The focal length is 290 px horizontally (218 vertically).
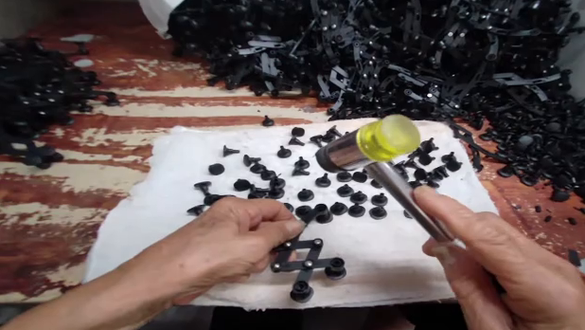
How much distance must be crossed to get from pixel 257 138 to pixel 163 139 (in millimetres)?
110

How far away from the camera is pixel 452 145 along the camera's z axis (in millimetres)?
313

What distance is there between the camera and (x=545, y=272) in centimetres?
10.6

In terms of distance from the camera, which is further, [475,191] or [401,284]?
[475,191]

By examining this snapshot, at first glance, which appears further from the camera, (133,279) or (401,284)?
(401,284)

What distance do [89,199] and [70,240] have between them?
5.6 cm

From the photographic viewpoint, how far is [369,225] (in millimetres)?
251

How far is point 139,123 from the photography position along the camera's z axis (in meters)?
0.423

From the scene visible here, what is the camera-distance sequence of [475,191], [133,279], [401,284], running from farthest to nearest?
[475,191]
[401,284]
[133,279]

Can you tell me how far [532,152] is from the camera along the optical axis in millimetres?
310

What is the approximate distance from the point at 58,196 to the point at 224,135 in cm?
18.3

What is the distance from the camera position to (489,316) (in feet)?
0.389

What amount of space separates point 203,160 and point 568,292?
12.45 inches

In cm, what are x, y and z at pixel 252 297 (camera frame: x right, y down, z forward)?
(-2.9, 13.4, 22.4)

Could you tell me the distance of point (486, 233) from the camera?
11.8cm

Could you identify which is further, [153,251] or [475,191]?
[475,191]

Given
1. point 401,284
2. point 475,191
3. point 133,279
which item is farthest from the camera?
point 475,191

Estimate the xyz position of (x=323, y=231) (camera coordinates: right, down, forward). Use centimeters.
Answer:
(2.8, 7.7, 25.4)

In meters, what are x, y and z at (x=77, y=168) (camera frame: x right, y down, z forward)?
(-0.233, 0.007, 0.369)

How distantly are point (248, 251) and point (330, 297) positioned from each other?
0.099m

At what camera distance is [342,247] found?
0.781 feet

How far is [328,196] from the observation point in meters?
0.279

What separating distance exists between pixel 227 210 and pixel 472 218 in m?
0.146
